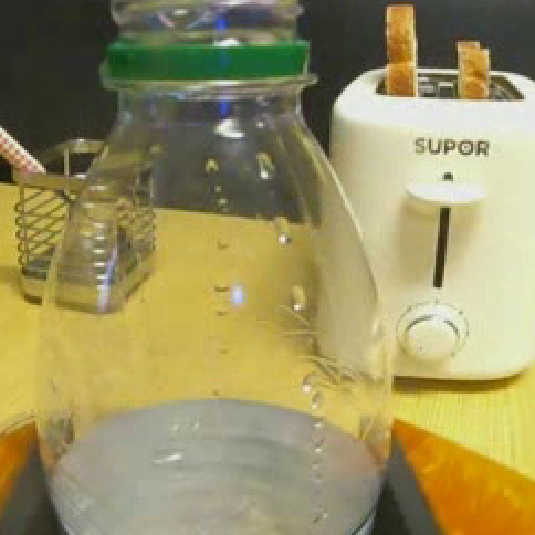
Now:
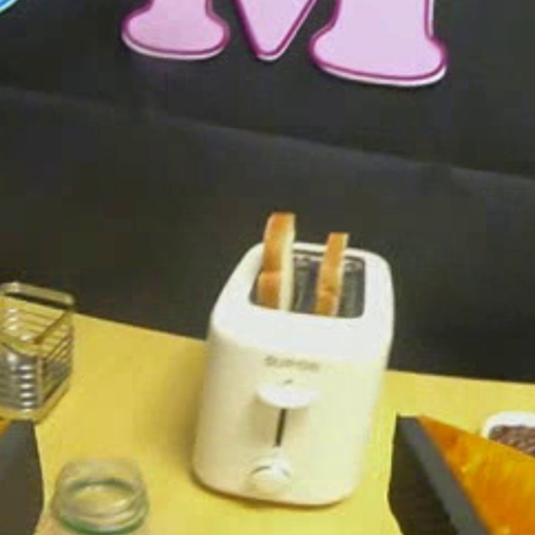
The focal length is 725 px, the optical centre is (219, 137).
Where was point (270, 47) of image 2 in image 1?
out of view
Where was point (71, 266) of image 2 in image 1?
hidden
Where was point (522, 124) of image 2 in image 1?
out of view
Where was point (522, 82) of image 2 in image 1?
out of view
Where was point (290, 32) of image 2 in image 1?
out of view
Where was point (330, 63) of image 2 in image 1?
out of view
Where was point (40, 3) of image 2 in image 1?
out of view
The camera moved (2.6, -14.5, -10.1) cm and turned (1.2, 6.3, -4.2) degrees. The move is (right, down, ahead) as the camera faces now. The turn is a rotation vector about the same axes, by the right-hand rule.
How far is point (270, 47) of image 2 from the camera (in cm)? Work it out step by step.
In image 1: out of view, so can't triangulate
Depth ~ 77.3 cm
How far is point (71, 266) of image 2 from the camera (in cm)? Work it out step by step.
In image 1: hidden, so can't triangulate
Depth ~ 85.2 cm
